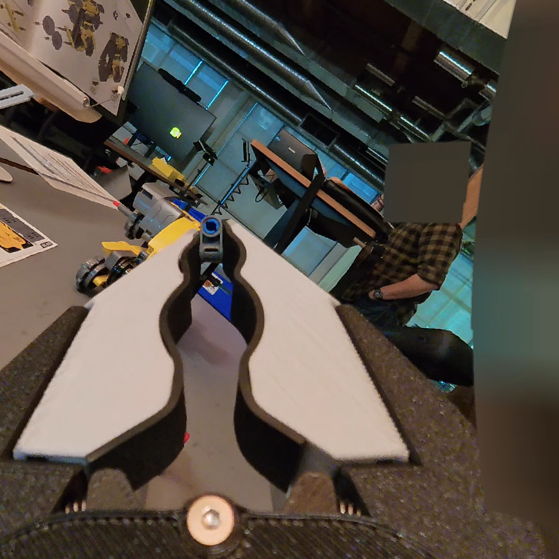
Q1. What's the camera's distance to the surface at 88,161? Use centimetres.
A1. About 232.4 cm

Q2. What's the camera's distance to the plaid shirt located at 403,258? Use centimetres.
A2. About 224.7 cm

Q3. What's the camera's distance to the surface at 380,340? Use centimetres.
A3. About 9.2 cm

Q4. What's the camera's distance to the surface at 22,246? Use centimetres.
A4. About 34.0 cm

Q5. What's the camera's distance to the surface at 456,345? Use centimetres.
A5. About 29.2 cm

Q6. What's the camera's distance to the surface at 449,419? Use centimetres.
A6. About 7.6 cm

